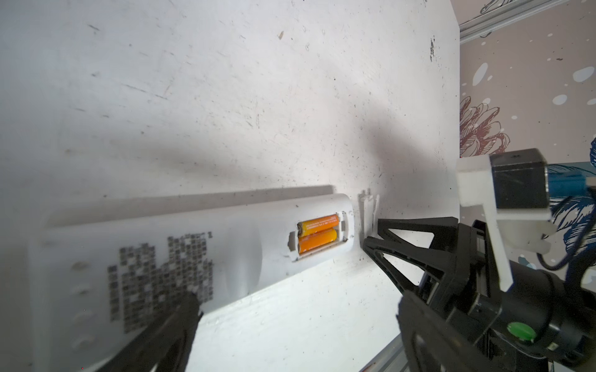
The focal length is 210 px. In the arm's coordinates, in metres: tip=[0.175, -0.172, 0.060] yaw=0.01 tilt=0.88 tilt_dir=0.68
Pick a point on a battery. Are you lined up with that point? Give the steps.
Battery: pixel (311, 226)
Where the gripper would land, going straight down: (254, 280)
Error right in the picture ≈ 0.045 m
Error up in the picture ≈ 0.023 m
Picture right, in the arm's axes = (cos(yaw), sin(yaw)) = (cos(0.01), sin(0.01)) = (1.000, 0.010)
Picture up, in the arm's axes = (-sin(yaw), cos(yaw)) = (-0.010, 1.000)
Move = error right · picture right + error up · picture up = 0.045 · (1.000, 0.010) + 0.023 · (-0.010, 1.000) = (0.045, 0.023) m
New position = tip + move = (0.175, -0.172) + (0.045, 0.023) = (0.220, -0.149) m
Distance to move = √(0.045² + 0.023²) = 0.051 m
Lined up (within 0.02 m)? 0.051 ≥ 0.02, so no
